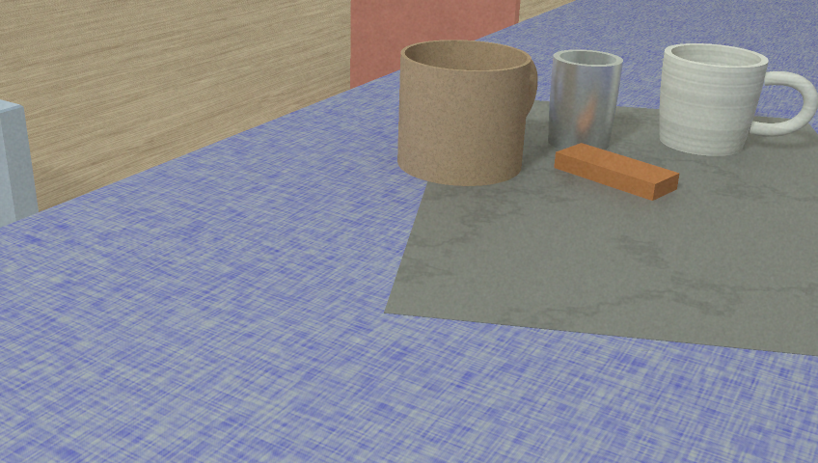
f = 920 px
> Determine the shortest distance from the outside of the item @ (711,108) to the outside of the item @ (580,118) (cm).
3.4
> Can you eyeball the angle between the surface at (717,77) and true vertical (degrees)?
1
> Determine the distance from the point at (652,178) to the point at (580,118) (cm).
8.7
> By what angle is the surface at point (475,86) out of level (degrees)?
90
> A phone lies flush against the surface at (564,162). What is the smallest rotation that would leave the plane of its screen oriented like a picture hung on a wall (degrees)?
0
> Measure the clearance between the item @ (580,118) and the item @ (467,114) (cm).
1.0
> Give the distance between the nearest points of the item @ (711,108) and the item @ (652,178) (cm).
6.9
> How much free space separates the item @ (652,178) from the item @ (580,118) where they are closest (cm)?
1.1
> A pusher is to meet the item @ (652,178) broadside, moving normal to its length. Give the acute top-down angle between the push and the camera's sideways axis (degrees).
46
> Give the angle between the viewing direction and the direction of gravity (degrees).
66
